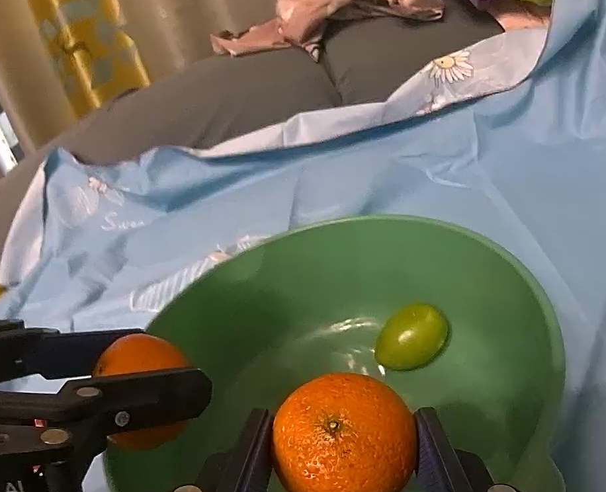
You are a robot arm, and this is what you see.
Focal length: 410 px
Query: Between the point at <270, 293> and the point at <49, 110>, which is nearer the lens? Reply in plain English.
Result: The point at <270, 293> is in front.
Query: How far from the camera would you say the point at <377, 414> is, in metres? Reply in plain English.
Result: Estimated at 0.095 meters.
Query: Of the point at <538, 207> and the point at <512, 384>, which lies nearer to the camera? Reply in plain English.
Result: It looks like the point at <512, 384> is nearer.
